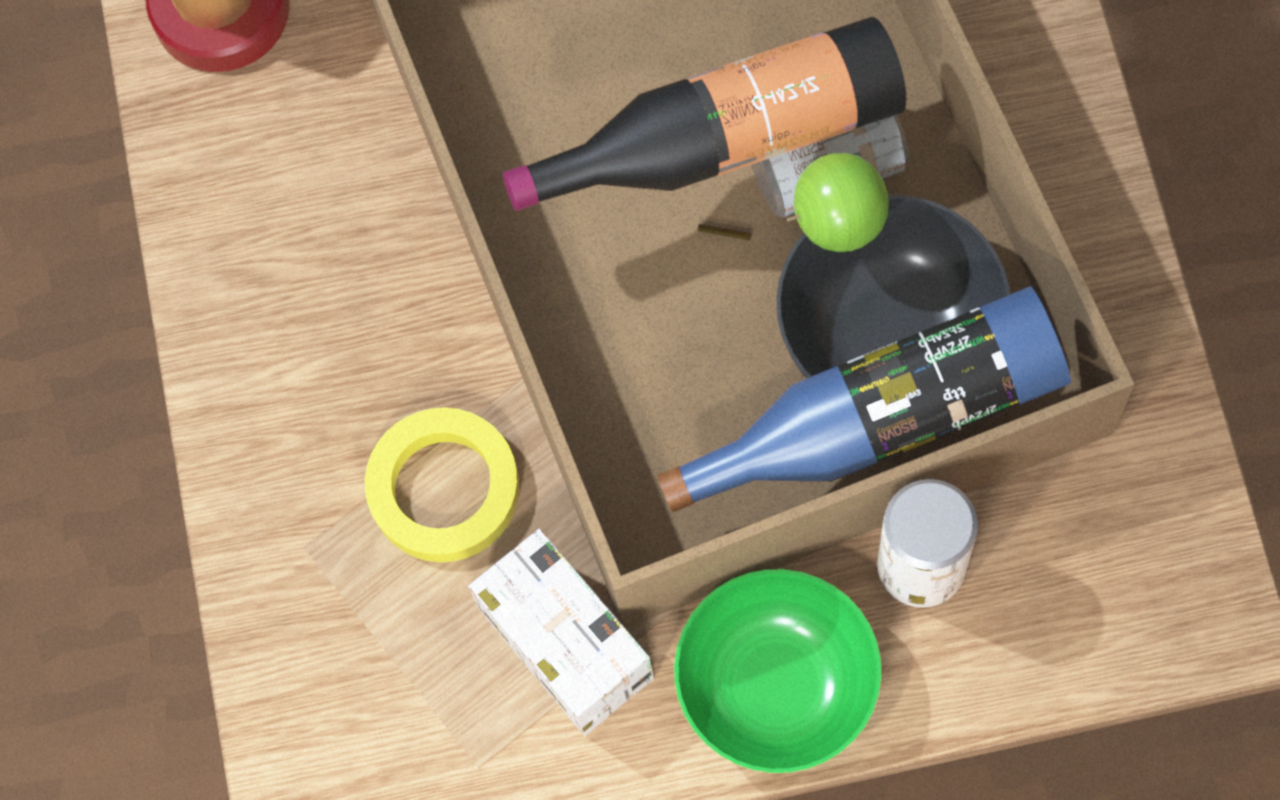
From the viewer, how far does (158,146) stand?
2.061 meters

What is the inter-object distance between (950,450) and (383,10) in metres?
0.549

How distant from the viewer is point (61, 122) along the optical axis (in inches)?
119.47

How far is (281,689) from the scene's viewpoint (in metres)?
1.917

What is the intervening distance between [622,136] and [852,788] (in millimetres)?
1089

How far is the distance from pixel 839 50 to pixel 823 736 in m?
0.504

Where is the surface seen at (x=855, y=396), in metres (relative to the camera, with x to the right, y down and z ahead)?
(0.153, -0.002, 1.821)

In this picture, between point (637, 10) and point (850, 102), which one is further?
point (637, 10)

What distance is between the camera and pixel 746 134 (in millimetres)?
1877

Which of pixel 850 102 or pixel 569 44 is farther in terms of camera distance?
pixel 569 44

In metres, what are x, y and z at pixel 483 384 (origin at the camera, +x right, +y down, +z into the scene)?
(-0.121, -0.012, 1.985)

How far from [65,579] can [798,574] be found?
124.4 cm

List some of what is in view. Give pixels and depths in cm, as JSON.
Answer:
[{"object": "box", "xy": [562, 632], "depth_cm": 184.1}]

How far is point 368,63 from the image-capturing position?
2075 mm

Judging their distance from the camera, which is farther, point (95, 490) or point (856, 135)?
point (95, 490)

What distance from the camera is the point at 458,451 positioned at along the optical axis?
1967 millimetres

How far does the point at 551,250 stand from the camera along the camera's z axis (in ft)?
6.600

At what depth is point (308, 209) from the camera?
203.8 cm
